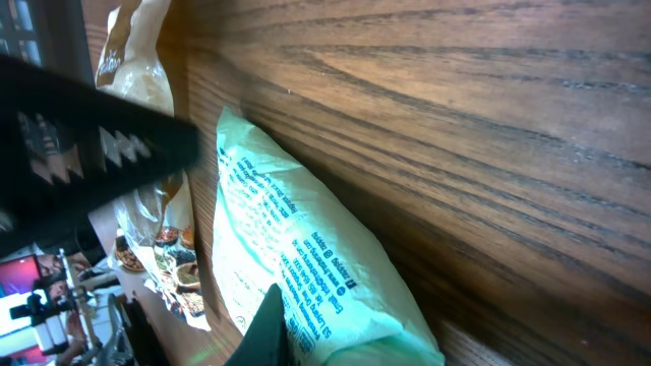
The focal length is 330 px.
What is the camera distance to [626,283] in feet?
0.197

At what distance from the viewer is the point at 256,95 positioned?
0.138 meters

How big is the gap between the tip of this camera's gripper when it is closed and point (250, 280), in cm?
2.4

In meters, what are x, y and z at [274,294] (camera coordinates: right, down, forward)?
(-0.012, 0.028, 0.082)

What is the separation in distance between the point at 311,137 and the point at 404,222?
4.5cm

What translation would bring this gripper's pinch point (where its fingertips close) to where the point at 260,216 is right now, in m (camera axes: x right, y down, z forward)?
(-0.019, -0.024, 0.007)

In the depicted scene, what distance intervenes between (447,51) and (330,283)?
6.0cm

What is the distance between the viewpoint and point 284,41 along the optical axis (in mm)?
118

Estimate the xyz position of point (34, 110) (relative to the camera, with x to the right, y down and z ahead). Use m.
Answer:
(-0.084, -0.021, 0.095)

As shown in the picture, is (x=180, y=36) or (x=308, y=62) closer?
(x=308, y=62)

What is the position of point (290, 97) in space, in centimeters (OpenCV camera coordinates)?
(-1.2, -3.1, 12.2)

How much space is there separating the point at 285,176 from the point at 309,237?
28 millimetres

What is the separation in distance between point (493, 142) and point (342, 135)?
0.153 ft

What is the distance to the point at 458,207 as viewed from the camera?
82 mm

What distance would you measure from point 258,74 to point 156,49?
0.082m

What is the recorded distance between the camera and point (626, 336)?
6.2 centimetres

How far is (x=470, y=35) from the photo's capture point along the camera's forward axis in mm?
72

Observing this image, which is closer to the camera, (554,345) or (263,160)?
(554,345)

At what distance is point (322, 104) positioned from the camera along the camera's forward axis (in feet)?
0.360

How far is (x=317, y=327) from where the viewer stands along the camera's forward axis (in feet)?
0.234

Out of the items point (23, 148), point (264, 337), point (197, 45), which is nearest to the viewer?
point (264, 337)

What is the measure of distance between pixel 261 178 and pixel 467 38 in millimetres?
71

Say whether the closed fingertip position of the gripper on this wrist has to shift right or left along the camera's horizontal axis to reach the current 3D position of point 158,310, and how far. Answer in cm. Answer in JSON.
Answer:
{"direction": "left", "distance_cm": 4.2}

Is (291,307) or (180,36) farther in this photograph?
(180,36)

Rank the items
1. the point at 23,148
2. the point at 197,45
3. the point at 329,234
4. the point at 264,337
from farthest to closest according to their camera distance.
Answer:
the point at 197,45 > the point at 23,148 > the point at 329,234 > the point at 264,337

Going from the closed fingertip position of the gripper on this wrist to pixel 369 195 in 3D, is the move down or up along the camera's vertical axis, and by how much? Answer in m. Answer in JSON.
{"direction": "up", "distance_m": 0.030}

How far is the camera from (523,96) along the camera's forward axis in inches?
2.62
